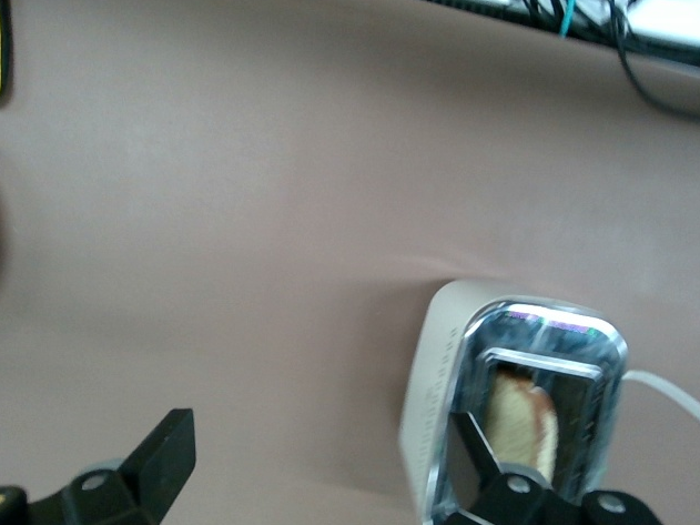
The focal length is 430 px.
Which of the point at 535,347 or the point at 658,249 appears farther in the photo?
the point at 658,249

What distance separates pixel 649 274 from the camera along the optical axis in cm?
54.6

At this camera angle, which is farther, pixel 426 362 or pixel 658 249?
pixel 658 249

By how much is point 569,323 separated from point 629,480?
1.186 ft

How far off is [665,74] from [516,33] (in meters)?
0.194

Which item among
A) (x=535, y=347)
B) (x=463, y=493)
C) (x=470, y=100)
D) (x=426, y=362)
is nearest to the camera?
(x=463, y=493)

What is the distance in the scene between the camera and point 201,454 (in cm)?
55.2

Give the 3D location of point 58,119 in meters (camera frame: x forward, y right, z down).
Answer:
(0.525, -0.358, -0.176)

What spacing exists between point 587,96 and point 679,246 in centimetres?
22.8

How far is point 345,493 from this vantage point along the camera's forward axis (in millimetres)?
559

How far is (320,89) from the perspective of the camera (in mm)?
527

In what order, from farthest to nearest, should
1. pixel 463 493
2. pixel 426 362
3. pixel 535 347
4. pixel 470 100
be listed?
1. pixel 470 100
2. pixel 426 362
3. pixel 535 347
4. pixel 463 493

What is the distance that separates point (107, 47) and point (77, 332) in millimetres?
354

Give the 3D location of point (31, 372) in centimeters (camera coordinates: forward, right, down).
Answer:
(54.3, -40.5, 14.0)

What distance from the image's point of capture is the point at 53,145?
1.729 feet

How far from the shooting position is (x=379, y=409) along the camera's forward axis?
0.553 meters

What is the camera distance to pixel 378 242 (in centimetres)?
53.9

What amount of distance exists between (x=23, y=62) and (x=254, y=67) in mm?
278

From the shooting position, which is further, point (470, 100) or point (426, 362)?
point (470, 100)

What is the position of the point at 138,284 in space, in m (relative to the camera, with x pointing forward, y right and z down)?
(0.539, -0.266, 0.028)

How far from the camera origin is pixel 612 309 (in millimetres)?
549

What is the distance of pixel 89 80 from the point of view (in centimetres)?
52.3

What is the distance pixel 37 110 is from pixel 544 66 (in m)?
0.626
